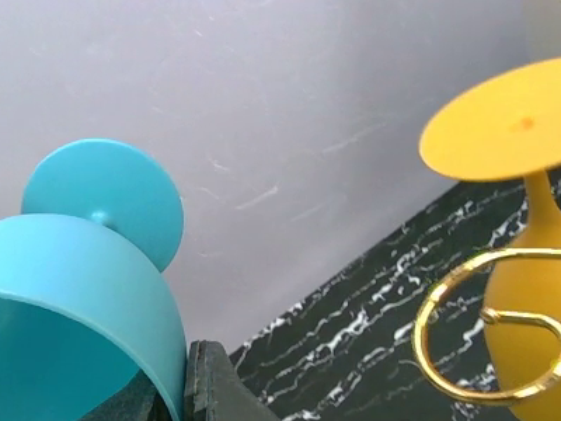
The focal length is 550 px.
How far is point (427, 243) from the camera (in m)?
0.682
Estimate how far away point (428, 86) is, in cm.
68.6
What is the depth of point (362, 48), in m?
0.639
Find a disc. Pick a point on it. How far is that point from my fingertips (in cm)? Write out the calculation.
Where the fingertips would meet: pixel (185, 351), depth ≈ 14.9 cm
Disc: pixel (104, 181), depth ≈ 24.3 cm
Ahead = object depth − fingertip depth = 24.3 − 14.9 = 9.4 cm
Right of the fingertips ≈ -4.1 cm
Down from the fingertips ≈ -6.4 cm
Straight-line distance = √(ahead² + right² + down²) = √(9.4² + (-4.1)² + (-6.4)²) = 12.1 cm
